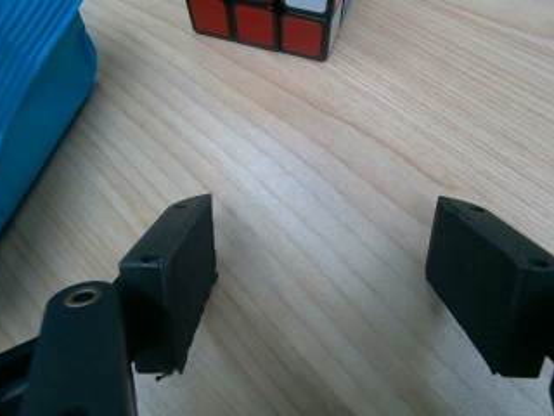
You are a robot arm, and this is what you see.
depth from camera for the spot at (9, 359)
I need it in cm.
About 6.3 centimetres.

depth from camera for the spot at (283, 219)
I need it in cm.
About 11.3 centimetres.

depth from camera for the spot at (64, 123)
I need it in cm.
About 12.3 centimetres.

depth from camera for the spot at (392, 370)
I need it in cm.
About 9.3 centimetres.

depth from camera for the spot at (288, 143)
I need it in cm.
About 12.6 centimetres.

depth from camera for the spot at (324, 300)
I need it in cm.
About 10.2 centimetres.

